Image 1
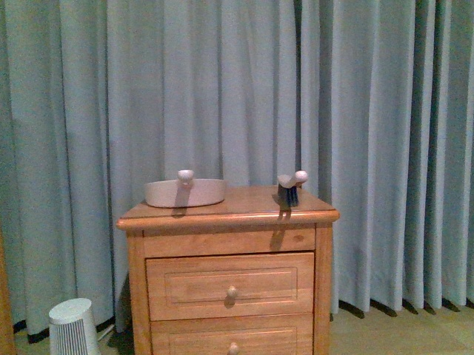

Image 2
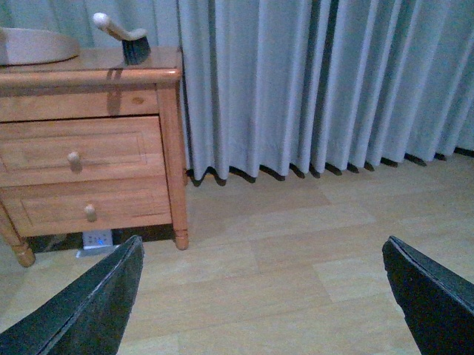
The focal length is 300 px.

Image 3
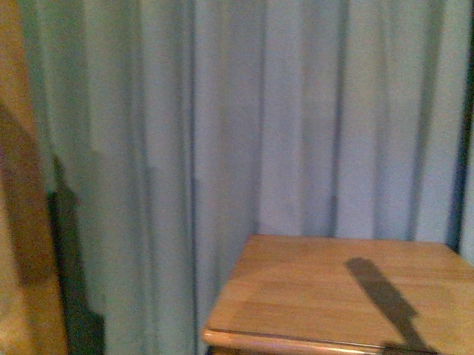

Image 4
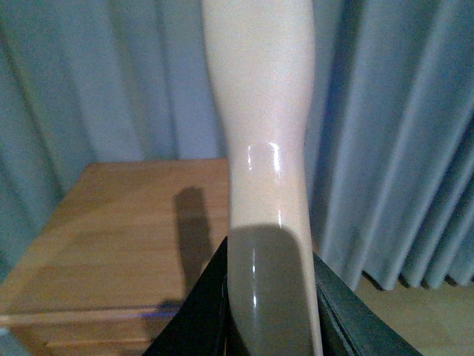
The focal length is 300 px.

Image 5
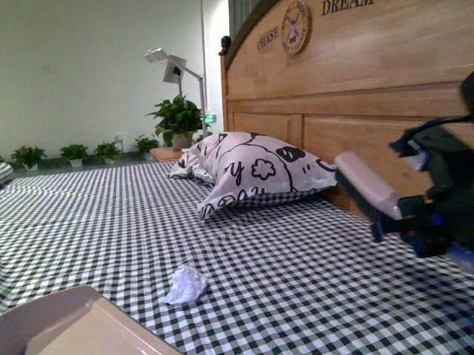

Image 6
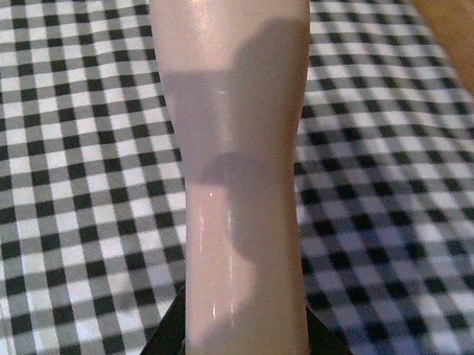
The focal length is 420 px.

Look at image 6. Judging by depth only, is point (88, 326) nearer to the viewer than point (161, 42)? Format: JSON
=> {"result": false}
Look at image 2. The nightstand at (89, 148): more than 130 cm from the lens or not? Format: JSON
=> {"result": false}
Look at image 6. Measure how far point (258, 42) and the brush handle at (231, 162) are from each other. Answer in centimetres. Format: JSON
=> {"result_cm": 2.6}
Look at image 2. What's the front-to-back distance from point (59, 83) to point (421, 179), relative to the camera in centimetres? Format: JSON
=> {"result_cm": 68.6}
